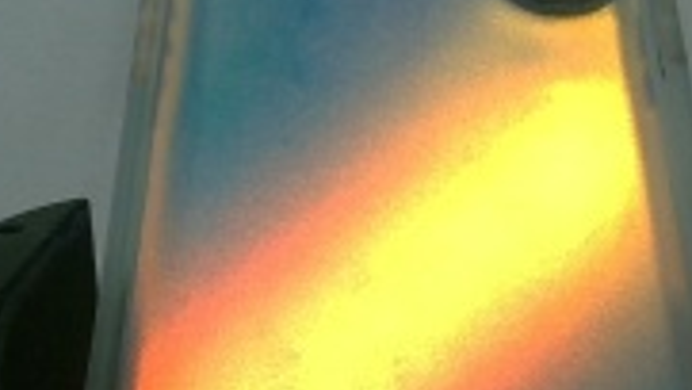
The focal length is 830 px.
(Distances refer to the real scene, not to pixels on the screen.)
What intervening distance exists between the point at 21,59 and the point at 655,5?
9.1cm

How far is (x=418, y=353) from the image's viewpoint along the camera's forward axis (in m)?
0.088

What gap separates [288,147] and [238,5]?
0.025 meters

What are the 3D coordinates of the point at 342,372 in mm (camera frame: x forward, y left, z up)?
(87, 0, -19)

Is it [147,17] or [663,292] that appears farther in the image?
[147,17]

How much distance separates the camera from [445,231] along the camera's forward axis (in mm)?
95

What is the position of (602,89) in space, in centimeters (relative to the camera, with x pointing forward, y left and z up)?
(10.5, -3.2, 1.3)

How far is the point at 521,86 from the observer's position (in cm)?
10.5

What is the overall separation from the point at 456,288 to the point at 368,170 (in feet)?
0.059

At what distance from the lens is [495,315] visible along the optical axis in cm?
9.0

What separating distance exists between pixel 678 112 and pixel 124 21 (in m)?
0.078

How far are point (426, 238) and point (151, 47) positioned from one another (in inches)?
1.77

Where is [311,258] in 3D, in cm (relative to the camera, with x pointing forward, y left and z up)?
(9.3, 0.4, -0.7)

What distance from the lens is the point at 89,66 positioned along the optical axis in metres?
0.122

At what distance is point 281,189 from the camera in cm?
9.8

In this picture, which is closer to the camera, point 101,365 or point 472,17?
point 101,365

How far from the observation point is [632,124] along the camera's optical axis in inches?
4.03

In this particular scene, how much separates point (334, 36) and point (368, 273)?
0.034 metres

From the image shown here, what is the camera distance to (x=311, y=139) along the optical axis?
3.98 inches

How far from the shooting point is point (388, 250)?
94mm

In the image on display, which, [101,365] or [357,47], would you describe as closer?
[101,365]
